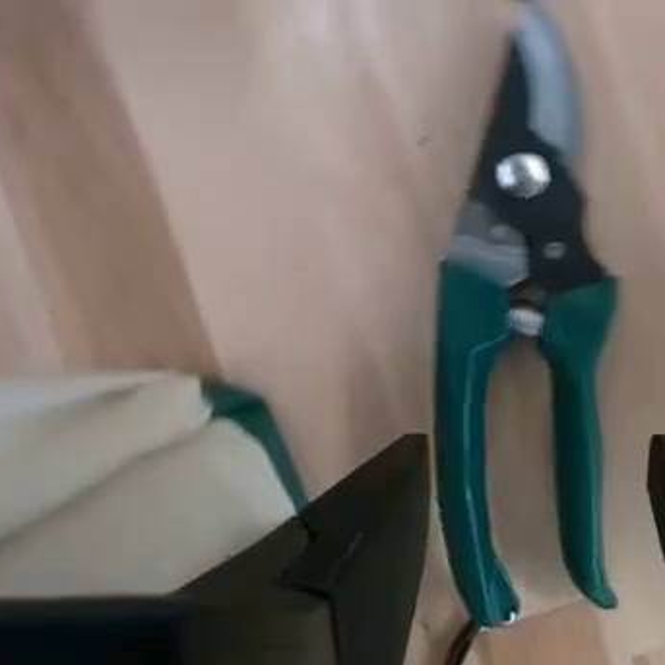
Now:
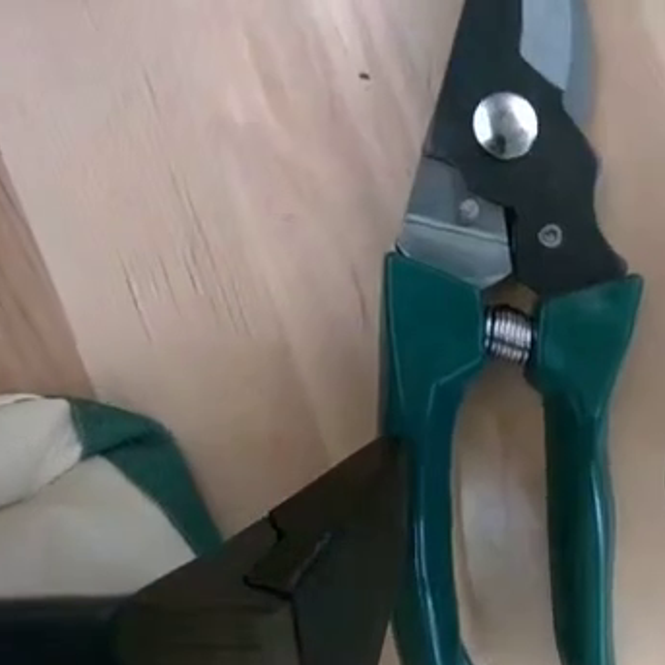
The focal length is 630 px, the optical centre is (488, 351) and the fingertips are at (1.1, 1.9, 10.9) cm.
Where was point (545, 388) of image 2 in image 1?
[551, 356]
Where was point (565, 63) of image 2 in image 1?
[563, 130]
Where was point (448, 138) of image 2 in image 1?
[484, 184]
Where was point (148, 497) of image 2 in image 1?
[259, 444]
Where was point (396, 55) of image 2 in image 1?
[445, 127]
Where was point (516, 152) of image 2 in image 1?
[531, 193]
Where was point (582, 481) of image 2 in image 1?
[578, 426]
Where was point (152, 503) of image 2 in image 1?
[262, 449]
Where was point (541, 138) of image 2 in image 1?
[548, 183]
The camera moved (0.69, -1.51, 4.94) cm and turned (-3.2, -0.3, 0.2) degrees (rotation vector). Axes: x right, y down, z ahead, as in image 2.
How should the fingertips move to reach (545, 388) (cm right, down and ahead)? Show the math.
Match in image 1: (551, 356)
Lens distortion: small
Corrected for the turn = (551, 356) rotated by (3.2, 0.3, -0.2) degrees = (554, 321)
Parallax in y = 321 - 388 = -67 px
Pixels from centre = 321 - 351 = -30 px
Depth = (focal length × move down - pixels from centre × move ahead) / parallax = (630 × (-1.51) - (-30) × 4.94) / (-67) = (-951.3 - (-148.2)) / (-67) = -803.1 / (-67) = 12.0 cm
Right of the camera = (x - centre x) × depth / focal length = (545 - 488) × 12.0 / 630 = 1.1 cm
Down from the camera = (y - centre y) × depth / focal length = (388 - 351) × 12.0 / 630 = 0.7 cm
From the fingertips = (right, down, depth) - fingertips = (1.1, 0.7, 12.0) - (1.1, 1.9, 10.9) = (0.0, -1.2, 1.1) cm
Between the fingers? maybe
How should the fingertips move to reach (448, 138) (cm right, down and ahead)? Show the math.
Match in image 1: (484, 184)
Lens distortion: small
Corrected for the turn = (484, 184) rotated by (3.2, 0.3, -0.2) degrees = (487, 146)
Parallax in x = 487 - 448 = 39 px
Pixels from centre = 487 - 488 = -1 px
Depth = (focal length × move right - pixels from centre × move ahead) / parallax = (630 × 0.69 - (-1) × 4.94) / 39 = (434.7 - (-4.94)) / 39 = 439.64 / 39 = 11.3 cm
Right of the camera = (x - centre x) × depth / focal length = (448 - 488) × 11.3 / 630 = -0.7 cm
Down from the camera = (y - centre y) × depth / focal length = (138 - 351) × 11.3 / 630 = -3.8 cm
From the fingertips = (right, down, depth) - fingertips = (-0.7, -3.8, 11.3) - (1.1, 1.9, 10.9) = (-1.8, -5.7, 0.4) cm
Between the fingers? no
